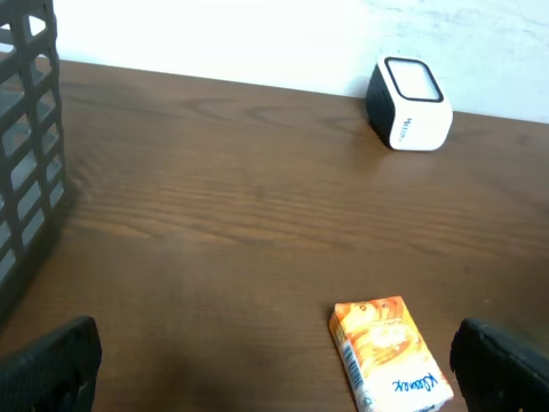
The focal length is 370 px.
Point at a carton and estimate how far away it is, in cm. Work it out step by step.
Position in the image: (388, 351)
Edge pixels: (345, 371), (426, 344)
Apparent span = √((426 - 345)² + (371 - 344)²) = 85 px
True span ≈ 5.9 cm
Depth = focal length × true span / apparent span = 370 × 5.9 / 85 = 25.7 cm
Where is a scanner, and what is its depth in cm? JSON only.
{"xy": [407, 103], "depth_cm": 46.3}
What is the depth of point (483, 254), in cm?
37.9
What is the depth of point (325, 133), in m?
0.51
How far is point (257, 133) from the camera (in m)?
0.48
